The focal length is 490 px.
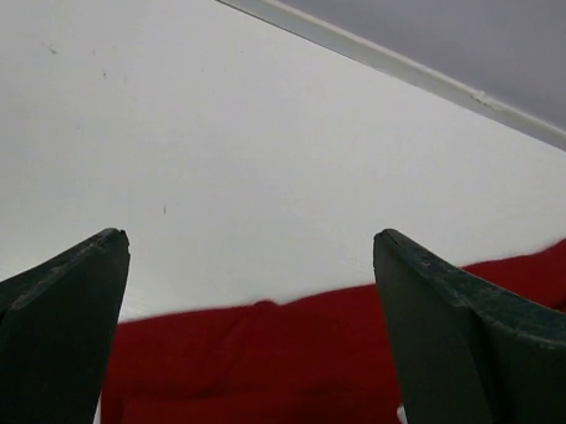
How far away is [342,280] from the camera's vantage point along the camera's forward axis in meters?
0.464

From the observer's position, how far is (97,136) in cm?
43.1

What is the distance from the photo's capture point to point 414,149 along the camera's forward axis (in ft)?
1.759

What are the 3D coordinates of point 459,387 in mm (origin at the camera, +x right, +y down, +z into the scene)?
(32, 31, 89)

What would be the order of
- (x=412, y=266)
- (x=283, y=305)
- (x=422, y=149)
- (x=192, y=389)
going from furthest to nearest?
(x=422, y=149) → (x=283, y=305) → (x=192, y=389) → (x=412, y=266)

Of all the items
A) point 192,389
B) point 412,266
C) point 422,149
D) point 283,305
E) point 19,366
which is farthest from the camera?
point 422,149

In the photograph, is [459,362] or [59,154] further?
[59,154]

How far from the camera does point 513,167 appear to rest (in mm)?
574

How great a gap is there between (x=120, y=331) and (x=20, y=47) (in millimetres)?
274

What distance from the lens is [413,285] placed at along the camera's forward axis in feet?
0.377

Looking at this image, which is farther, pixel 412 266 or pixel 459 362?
pixel 412 266

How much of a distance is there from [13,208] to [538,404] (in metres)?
0.416

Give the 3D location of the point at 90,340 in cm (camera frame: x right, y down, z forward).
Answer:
(-4.8, 3.2, 12.1)

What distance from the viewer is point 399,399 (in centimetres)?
44.3

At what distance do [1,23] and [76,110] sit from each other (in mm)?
111

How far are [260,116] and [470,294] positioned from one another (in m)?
0.414

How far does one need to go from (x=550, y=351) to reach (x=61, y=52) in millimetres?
481

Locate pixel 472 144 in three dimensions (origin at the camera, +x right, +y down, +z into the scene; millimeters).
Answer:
(219, -78, 564)

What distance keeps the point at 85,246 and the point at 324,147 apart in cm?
39.4

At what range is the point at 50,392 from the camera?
0.101 m

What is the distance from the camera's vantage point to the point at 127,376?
381 mm

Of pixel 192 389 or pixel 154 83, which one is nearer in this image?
pixel 192 389

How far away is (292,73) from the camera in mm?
516
